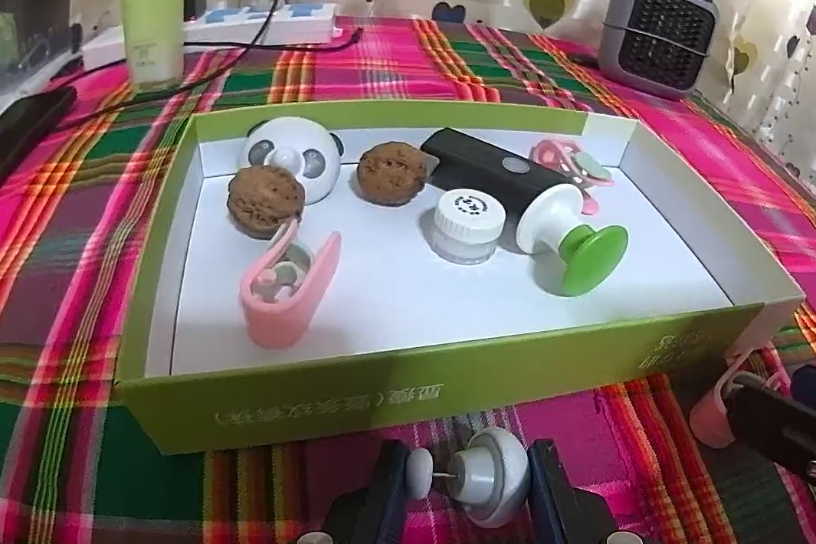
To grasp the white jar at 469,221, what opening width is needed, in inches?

Somewhere near 1.0 in.

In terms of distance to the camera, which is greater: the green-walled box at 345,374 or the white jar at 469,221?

The white jar is farther.

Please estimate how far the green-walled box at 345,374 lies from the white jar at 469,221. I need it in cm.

It's about 8.8 cm.

